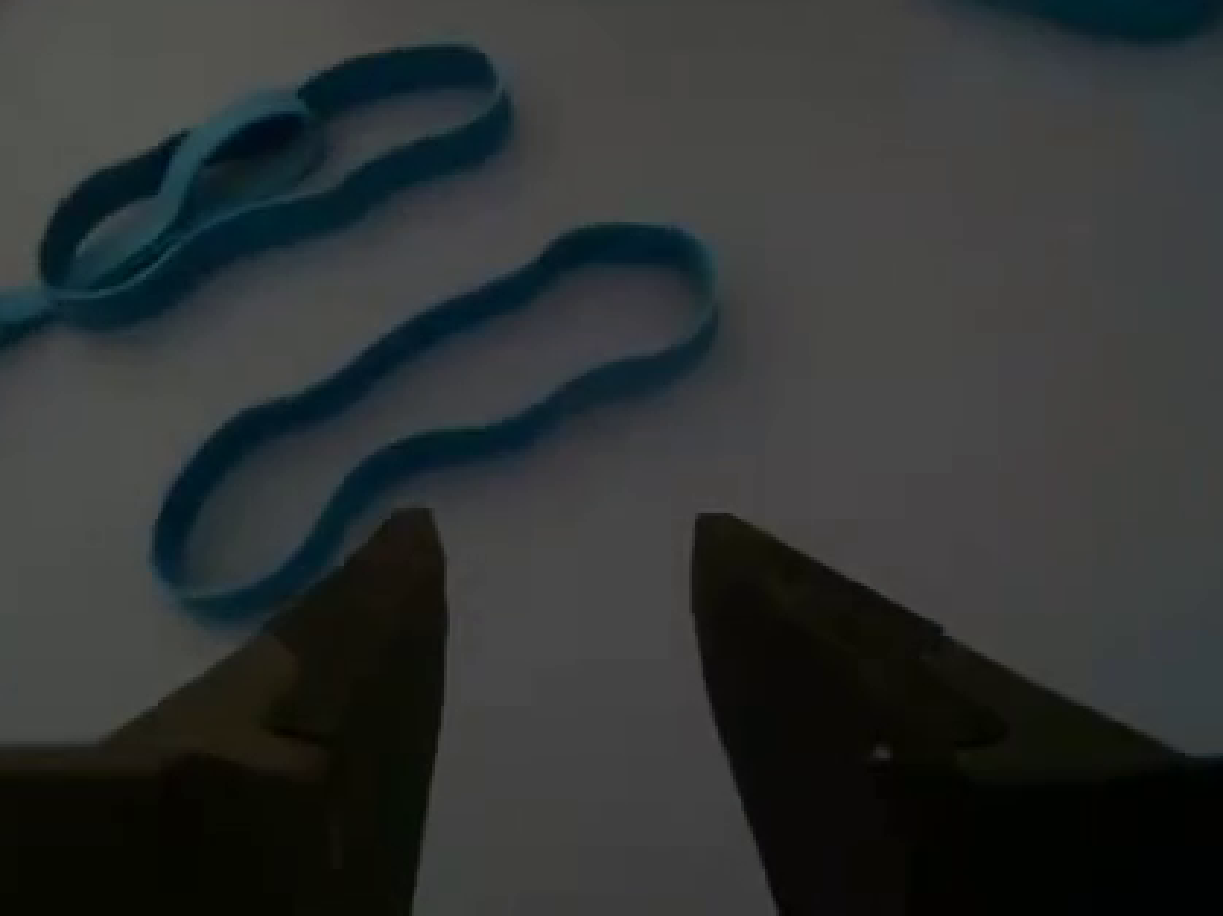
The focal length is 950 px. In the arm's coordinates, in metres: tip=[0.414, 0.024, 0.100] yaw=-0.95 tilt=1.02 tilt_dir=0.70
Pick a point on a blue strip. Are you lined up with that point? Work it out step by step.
Blue strip: at (1157, 7)
Where the gripper would land, going straight down: (608, 795)
Gap right in the image ≈ 0.172 m
Gap up in the image ≈ 0.198 m
Image right, in the arm's axes = (cos(yaw), sin(yaw)) = (cos(-0.95), sin(-0.95)) = (0.582, -0.813)
Image up, in the arm's axes = (-sin(yaw), cos(yaw)) = (0.813, 0.582)
Move = gap right · image right + gap up · image up = 0.172 · (0.582, -0.813) + 0.198 · (0.813, 0.582) = (0.261, -0.025) m
New position = tip + move = (0.414, 0.024) + (0.261, -0.025) = (0.675, -0.001) m
Length of the move = √(0.261² + (-0.025)²) = 0.262 m
Lined up (within 0.02 m)? 0.262 ≥ 0.02, so no
